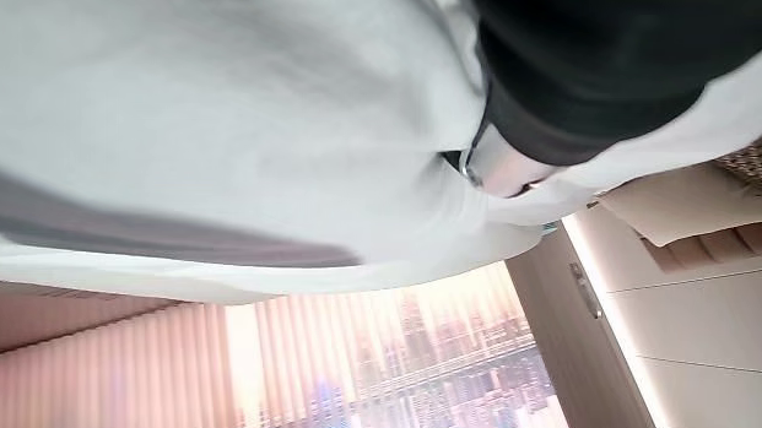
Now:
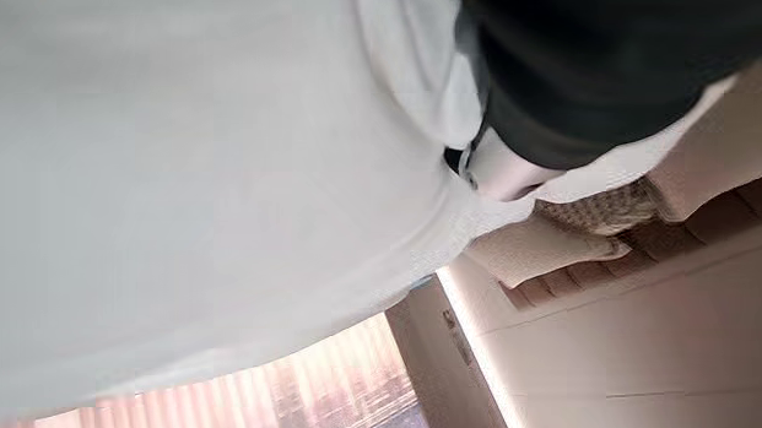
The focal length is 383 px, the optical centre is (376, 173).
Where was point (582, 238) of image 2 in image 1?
out of view
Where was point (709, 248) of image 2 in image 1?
out of view
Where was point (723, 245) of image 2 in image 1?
out of view
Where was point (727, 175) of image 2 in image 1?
out of view
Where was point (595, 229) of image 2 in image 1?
out of view
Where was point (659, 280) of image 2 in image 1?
out of view
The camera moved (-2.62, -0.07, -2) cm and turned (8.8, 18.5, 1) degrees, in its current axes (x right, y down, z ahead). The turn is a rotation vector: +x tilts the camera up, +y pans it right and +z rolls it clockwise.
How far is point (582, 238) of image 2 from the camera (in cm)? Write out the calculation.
In image 1: out of view, so can't triangulate
Depth ≈ 116.6 cm
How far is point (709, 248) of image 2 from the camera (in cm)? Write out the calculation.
In image 1: out of view, so can't triangulate
Depth ≈ 103.6 cm
